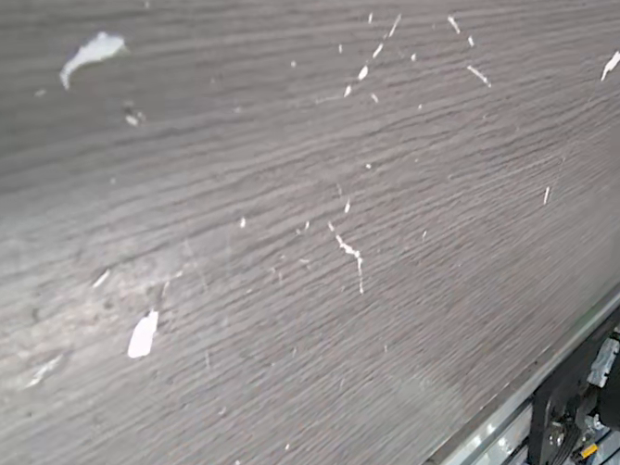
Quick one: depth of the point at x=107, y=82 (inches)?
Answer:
The camera is 6 in from the point at x=107, y=82.
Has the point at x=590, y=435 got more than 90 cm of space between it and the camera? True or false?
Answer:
false
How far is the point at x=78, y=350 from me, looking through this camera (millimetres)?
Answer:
Maybe 144 mm.
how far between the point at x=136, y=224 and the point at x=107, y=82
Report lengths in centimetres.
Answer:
3 cm or so.
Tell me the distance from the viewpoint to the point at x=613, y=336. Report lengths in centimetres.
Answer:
Close to 43 cm.
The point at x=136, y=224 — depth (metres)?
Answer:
0.15 m.
